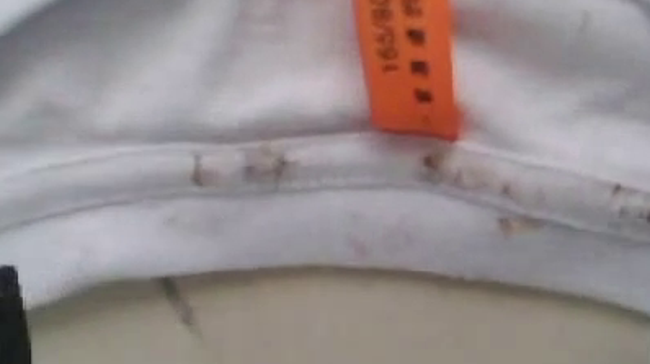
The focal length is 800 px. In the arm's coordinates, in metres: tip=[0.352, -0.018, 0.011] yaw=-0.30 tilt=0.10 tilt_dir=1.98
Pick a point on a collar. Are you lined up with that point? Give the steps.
Collar: pixel (301, 190)
Spot straight below the gripper: (348, 243)
Gap right in the image ≈ -0.008 m
Gap up in the image ≈ 0.010 m
Image right, in the arm's axes = (cos(yaw), sin(yaw)) = (cos(-0.30), sin(-0.30)) = (0.955, -0.296)
Image up, in the arm's axes = (-sin(yaw), cos(yaw)) = (0.296, 0.955)
Move = gap right × image right + gap up × image up = -0.008 × (0.955, -0.296) + 0.010 × (0.296, 0.955) = (-0.005, 0.012) m
Goal = tip + move = (0.352, -0.018) + (-0.005, 0.012) = (0.347, -0.006) m
Distance to move = √((-0.005)² + 0.012²) = 0.013 m
Lined up (within 0.02 m)? 0.013 < 0.02, so yes
